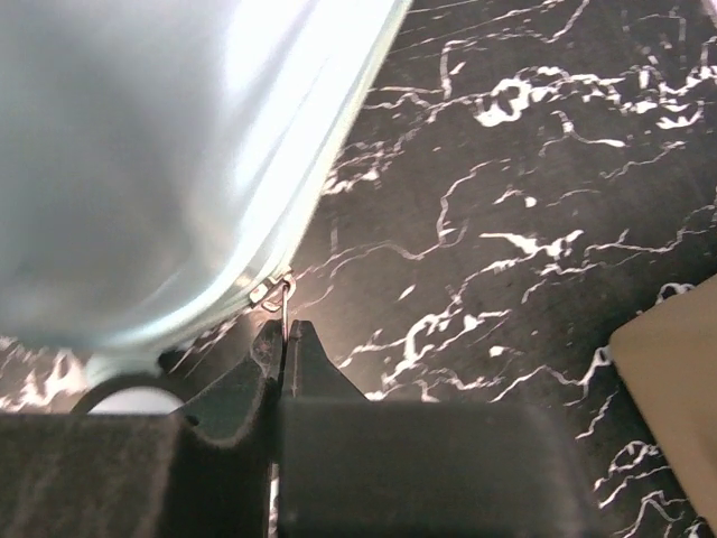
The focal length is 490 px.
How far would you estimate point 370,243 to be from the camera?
265 millimetres

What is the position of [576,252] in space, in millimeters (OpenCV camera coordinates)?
(127, -9, 297)

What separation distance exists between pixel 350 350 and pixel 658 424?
166mm

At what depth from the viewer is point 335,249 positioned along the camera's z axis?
0.851ft

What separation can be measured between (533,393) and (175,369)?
19.1cm

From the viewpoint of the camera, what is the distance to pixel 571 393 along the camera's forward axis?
0.28 m

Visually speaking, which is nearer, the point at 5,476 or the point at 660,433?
the point at 5,476

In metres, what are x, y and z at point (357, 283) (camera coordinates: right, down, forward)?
(-0.001, 0.007, 0.259)

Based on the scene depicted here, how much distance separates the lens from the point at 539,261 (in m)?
0.29

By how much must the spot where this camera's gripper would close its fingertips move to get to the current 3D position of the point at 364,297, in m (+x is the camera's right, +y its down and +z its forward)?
(0.024, -0.004, 0.111)

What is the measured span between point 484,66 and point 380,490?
0.31 metres

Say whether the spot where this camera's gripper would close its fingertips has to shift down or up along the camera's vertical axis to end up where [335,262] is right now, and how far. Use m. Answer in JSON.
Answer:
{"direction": "up", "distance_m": 0.022}

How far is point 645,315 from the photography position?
0.28 m

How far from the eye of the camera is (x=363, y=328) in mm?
256

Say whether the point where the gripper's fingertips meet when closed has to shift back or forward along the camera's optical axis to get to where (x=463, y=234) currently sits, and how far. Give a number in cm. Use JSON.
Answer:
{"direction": "forward", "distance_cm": 13.2}

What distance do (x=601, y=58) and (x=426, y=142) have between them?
0.14 meters

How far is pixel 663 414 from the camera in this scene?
0.26 meters

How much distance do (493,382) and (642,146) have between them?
0.18 meters

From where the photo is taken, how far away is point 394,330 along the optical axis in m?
0.26

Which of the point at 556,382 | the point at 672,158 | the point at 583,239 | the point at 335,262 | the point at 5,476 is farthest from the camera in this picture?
the point at 672,158

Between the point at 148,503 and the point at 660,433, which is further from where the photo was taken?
the point at 660,433

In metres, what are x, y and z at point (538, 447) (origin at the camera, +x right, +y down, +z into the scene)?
(0.012, 0.012, 0.033)

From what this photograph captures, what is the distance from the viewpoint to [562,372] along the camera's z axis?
28.1 centimetres

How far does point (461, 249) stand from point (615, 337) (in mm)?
96

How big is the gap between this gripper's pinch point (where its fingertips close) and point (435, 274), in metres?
0.14

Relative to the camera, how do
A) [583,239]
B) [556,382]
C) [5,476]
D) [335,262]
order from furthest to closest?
[583,239], [556,382], [335,262], [5,476]

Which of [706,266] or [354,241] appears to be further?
[706,266]
